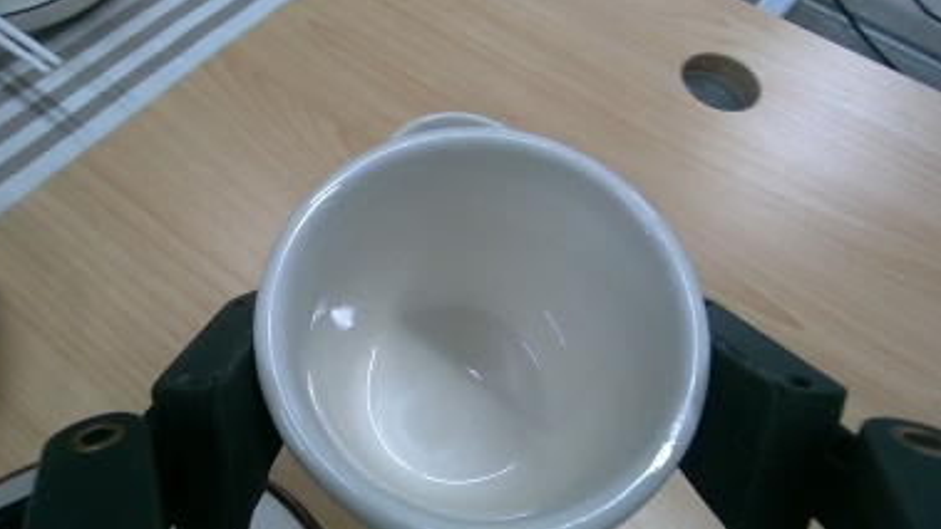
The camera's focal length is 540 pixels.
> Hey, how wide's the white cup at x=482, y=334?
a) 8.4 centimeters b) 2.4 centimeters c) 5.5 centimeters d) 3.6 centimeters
c
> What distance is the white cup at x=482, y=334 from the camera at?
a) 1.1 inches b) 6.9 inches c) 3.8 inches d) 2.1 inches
c
